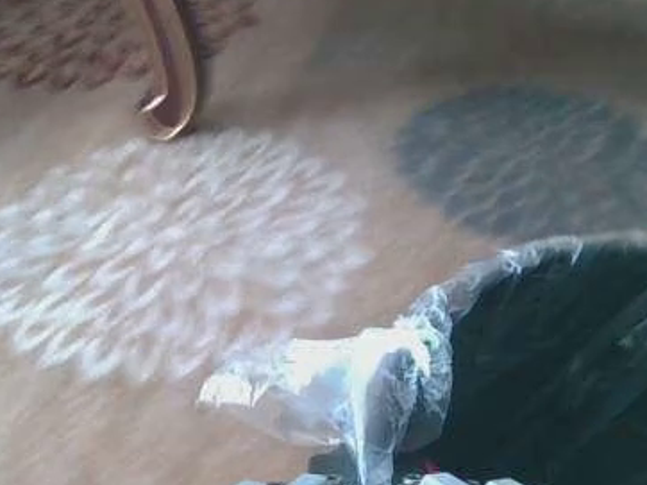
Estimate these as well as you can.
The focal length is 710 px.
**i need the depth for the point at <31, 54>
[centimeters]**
The camera is 119.5 cm from the point at <31, 54>.

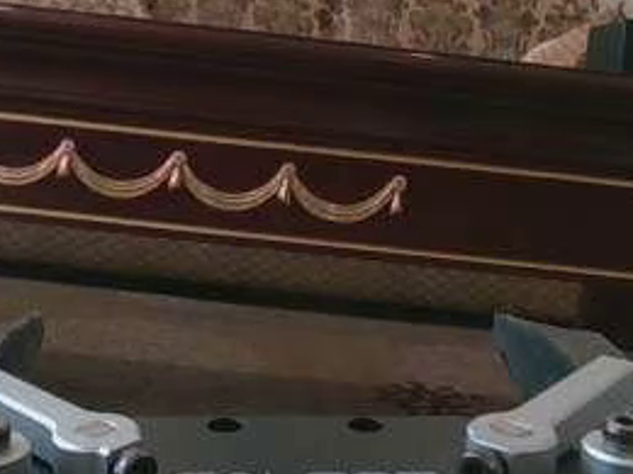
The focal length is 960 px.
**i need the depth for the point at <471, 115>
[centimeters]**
The camera is 94.7 cm from the point at <471, 115>.

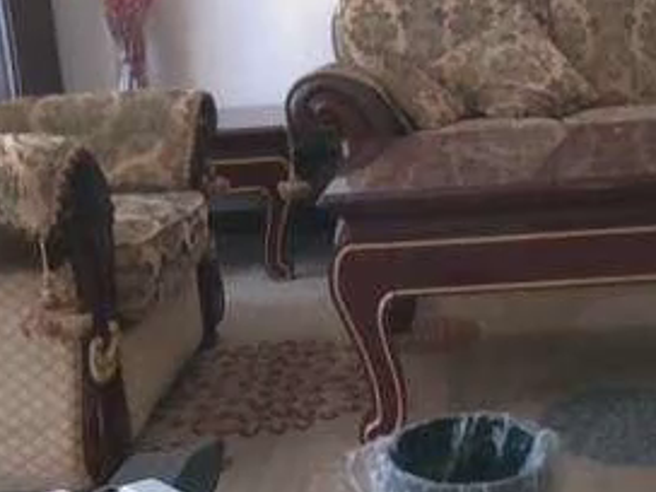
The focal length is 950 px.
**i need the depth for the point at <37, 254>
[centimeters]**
The camera is 150.3 cm from the point at <37, 254>.

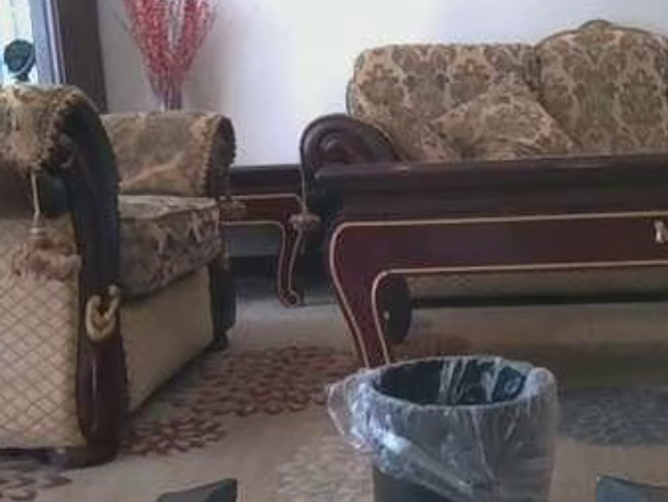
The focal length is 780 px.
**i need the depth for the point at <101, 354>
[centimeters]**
The camera is 141.1 cm from the point at <101, 354>.

